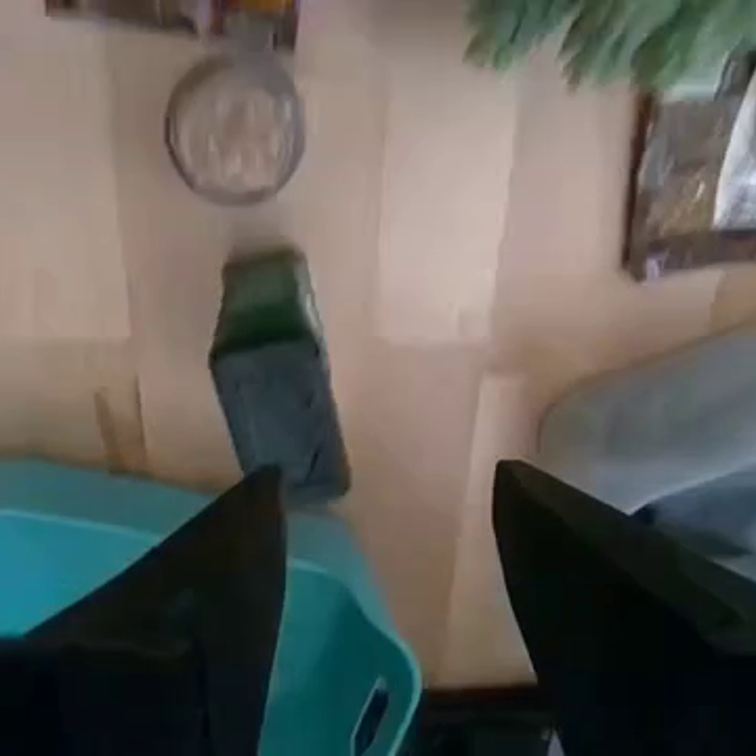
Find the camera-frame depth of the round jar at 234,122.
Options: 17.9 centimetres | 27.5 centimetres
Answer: 17.9 centimetres
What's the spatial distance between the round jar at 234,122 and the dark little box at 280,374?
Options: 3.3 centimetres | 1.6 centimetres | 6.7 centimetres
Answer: 6.7 centimetres
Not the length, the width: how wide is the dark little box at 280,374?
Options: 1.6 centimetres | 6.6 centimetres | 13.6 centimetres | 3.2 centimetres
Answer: 3.2 centimetres
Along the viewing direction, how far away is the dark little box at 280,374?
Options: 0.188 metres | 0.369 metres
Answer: 0.188 metres
